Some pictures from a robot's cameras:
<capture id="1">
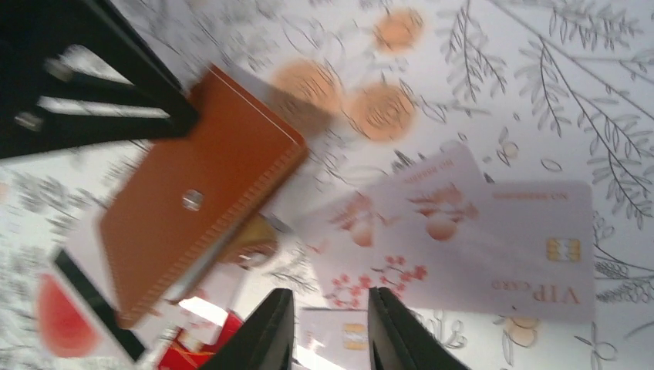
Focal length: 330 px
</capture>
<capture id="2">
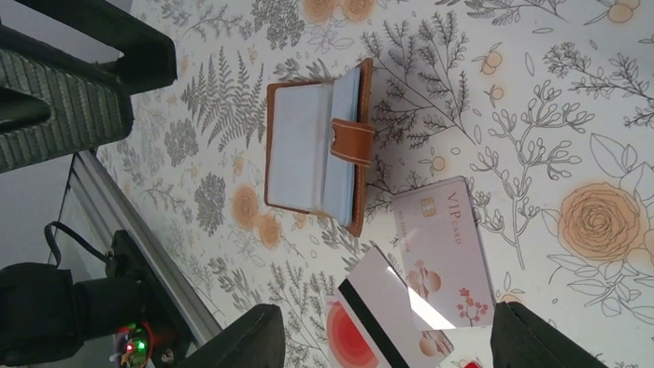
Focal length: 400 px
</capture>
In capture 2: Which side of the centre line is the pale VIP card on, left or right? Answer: right
